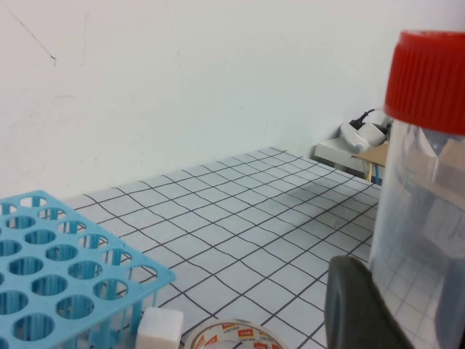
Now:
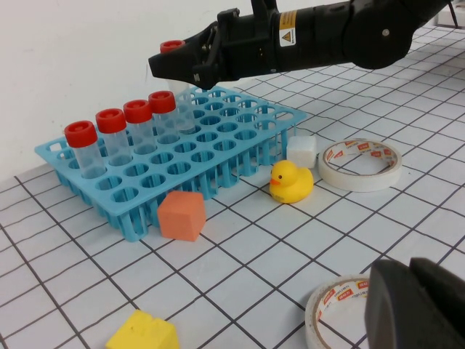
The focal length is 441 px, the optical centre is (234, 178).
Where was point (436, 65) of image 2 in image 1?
[321, 211]
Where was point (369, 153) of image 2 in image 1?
[252, 344]
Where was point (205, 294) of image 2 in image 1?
out of view
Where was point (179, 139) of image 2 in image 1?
out of view
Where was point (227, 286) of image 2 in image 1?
out of view
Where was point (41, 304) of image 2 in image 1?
out of view
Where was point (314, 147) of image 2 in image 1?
[180, 334]
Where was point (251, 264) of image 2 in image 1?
out of view
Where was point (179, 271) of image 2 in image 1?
out of view
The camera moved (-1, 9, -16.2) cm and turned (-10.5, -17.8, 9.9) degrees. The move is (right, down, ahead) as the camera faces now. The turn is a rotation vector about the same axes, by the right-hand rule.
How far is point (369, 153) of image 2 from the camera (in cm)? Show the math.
Match in image 1: (252, 344)
Lens distortion: small
Without the rotation = (252, 344) rotated by (10.5, 17.8, -9.9) degrees = (414, 247)
Parallax in y = 247 - 153 = 94 px
Pixels from centre = 247 - 178 = 69 px
Depth = (focal length * move down - pixels from centre * move ahead) / parallax = (441 * 9 - 69 * (-16.2)) / 94 = (3969 - (-1117.8)) / 94 = 5086.8 / 94 = 54.1 cm
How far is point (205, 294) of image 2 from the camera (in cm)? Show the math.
Match in image 1: out of view, so can't triangulate
Depth by eye: about 37.5 cm
